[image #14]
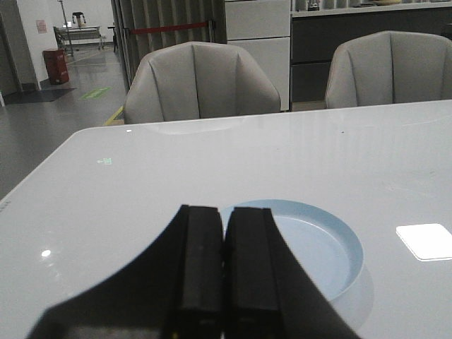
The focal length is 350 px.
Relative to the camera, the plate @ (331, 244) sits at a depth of 40.0cm.
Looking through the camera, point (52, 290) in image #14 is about 36.5cm away.
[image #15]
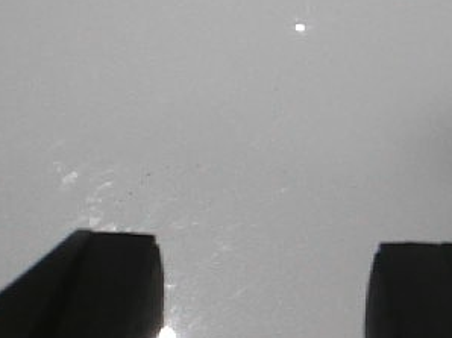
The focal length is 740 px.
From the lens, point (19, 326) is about 8.9cm away.
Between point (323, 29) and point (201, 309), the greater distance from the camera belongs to point (323, 29).
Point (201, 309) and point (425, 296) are 30.4cm apart.
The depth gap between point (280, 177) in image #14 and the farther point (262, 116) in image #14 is 31.9cm.
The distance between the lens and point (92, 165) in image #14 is 67.0cm.
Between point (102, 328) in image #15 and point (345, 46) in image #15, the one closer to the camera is point (102, 328) in image #15.
